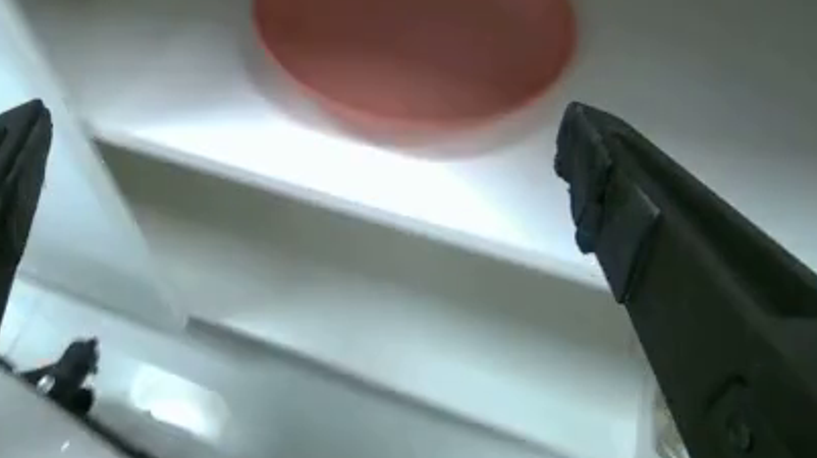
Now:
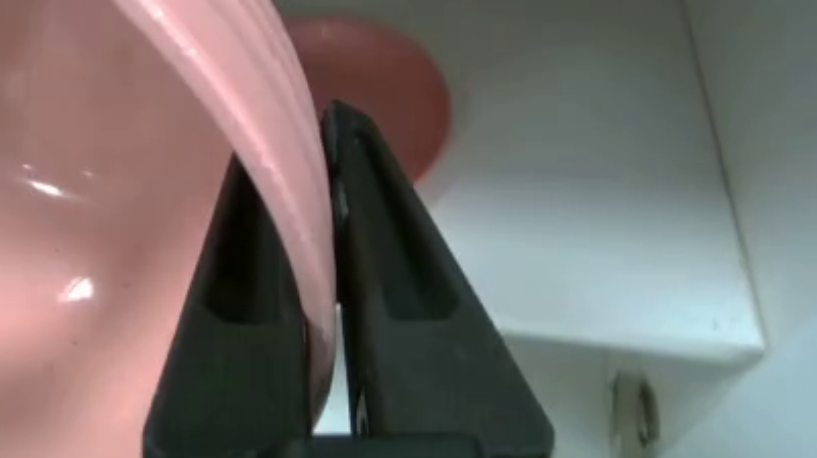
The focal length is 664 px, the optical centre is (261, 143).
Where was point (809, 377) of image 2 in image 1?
out of view
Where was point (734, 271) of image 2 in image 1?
out of view
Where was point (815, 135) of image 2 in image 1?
out of view
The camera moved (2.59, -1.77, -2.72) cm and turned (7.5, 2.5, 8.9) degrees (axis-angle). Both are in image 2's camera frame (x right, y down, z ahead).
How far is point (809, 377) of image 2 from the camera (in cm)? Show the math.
Match in image 1: out of view, so can't triangulate
Depth by eye ≈ 23.6 cm
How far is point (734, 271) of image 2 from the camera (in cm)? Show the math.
Match in image 1: out of view, so can't triangulate
Depth by eye ≈ 28.6 cm
